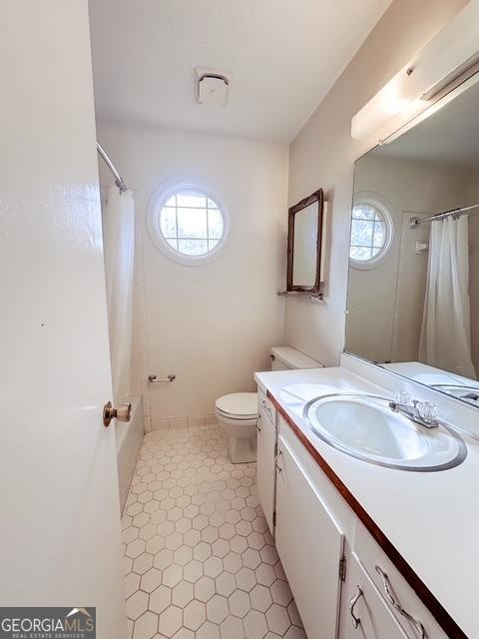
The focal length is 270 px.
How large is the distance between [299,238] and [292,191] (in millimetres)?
459

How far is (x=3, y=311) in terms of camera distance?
1.21ft

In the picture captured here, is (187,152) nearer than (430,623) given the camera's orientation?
No

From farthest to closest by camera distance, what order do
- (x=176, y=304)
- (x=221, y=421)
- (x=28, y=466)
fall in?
1. (x=176, y=304)
2. (x=221, y=421)
3. (x=28, y=466)

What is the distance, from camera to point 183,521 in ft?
4.97

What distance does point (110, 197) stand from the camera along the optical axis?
182 centimetres

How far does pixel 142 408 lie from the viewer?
235 centimetres

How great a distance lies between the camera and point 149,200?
2.16 meters

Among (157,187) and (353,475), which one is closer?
(353,475)

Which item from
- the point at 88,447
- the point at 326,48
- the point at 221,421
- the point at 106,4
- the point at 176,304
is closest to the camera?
the point at 88,447

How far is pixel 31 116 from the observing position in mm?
431

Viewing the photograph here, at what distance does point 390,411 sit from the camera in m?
1.04

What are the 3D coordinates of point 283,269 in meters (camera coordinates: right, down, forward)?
(0.40, -0.45, 2.46)

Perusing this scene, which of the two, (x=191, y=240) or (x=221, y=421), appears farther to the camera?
(x=191, y=240)

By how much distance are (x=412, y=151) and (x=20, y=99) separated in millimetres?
1346

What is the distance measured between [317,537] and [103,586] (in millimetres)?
602

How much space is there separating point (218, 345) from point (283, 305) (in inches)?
27.9

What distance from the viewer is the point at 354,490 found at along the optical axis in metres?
0.66

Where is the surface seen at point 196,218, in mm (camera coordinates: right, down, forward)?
(-369, -860, 2320)

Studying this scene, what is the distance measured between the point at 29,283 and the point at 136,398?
2059 millimetres

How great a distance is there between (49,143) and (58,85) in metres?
0.14

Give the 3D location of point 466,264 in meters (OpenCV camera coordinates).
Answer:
(0.80, -0.19, 0.96)

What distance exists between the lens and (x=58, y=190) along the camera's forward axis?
20.0 inches
